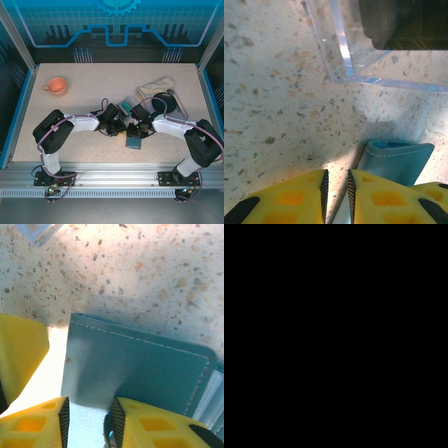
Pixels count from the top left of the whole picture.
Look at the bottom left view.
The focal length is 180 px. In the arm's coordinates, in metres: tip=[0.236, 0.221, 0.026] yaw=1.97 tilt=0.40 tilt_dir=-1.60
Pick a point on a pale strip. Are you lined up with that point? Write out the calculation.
Pale strip: pixel (220, 394)
Where the gripper would land: (95, 399)
Error right in the image: about 0.059 m
Error up in the image: about 0.008 m
Image right, in the arm's axes = (cos(yaw), sin(yaw)) = (cos(1.97), sin(1.97)) = (-0.389, 0.921)
Image up, in the arm's axes = (-sin(yaw), cos(yaw)) = (-0.921, -0.389)
Move = error right * image right + error up * image up = 0.059 * (-0.389, 0.921) + 0.008 * (-0.921, -0.389) = (-0.030, 0.051) m
Target = tip + move = (0.236, 0.221) + (-0.030, 0.051) = (0.206, 0.272) m
Length of the move = sqrt((-0.030)^2 + 0.051^2) = 0.059 m
Lined up (within 0.02 m)? 0.059 >= 0.02, so no
